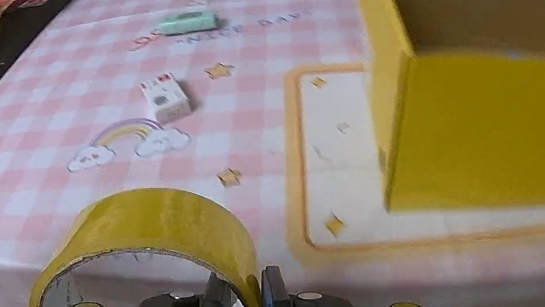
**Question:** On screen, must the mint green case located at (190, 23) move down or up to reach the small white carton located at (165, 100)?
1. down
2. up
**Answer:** 1

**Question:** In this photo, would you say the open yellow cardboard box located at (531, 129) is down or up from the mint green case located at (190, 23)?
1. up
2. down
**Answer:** 2

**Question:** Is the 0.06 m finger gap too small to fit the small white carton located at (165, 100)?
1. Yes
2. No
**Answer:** 2

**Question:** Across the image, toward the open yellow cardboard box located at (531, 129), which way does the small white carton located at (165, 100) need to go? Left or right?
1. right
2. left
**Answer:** 1

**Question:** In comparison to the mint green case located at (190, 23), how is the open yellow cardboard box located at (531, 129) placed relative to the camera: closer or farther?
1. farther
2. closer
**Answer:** 2

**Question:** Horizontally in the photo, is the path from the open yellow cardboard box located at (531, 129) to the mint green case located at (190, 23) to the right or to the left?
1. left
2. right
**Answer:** 1

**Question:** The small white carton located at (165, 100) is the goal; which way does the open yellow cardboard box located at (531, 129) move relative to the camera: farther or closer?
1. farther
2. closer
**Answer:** 1

